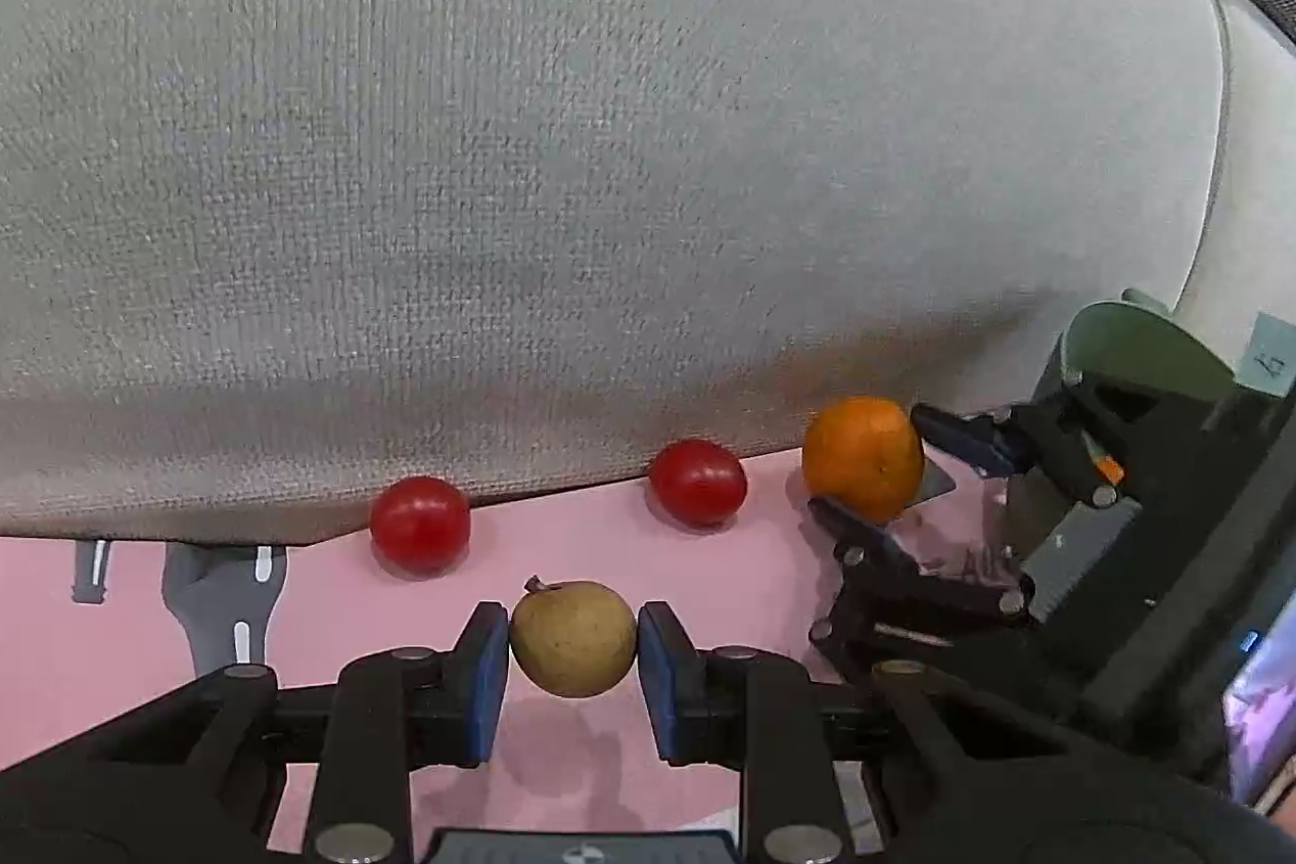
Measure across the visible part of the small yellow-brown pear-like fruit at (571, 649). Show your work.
Physical span ≈ 2.3 cm
Opposite edges: (567, 698), (577, 580)
Apparent span = sqrt((577 - 567)^2 + (698 - 580)^2) = 118 px
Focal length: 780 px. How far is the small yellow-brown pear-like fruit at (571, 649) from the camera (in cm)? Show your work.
Distance = focal length * physical span / apparent span = 780 * 2.3 / 118 = 15.2 cm
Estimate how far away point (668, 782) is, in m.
0.20
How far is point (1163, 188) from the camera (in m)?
0.31
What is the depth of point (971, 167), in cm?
25.4
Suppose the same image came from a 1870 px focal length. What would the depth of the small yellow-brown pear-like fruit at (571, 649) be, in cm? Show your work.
Distance = focal length * physical span / apparent span = 1870 * 2.3 / 118 = 36.4 cm
